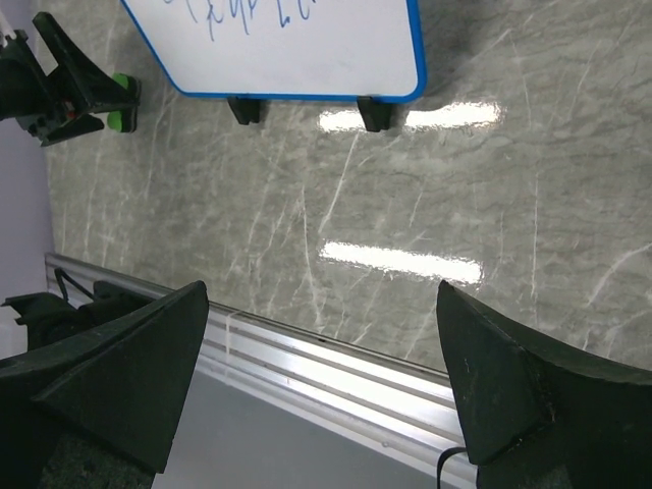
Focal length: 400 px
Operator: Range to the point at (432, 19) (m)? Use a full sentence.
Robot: Seen from the camera, the point at (432, 19) lies at a depth of 0.301 m.
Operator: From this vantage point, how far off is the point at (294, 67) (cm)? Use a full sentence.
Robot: Measured from the camera, the point at (294, 67) is 32.7 cm away.
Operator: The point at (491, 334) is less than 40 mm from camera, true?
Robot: No.
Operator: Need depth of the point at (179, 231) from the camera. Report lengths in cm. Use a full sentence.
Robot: The distance from the camera to the point at (179, 231) is 51.2 cm.
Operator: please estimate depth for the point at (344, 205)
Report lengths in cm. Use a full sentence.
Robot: The point at (344, 205) sits 36.8 cm from the camera.
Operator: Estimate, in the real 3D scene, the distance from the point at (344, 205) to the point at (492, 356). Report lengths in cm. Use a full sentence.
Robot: In the real scene, the point at (344, 205) and the point at (492, 356) are separated by 28.1 cm, point to point.
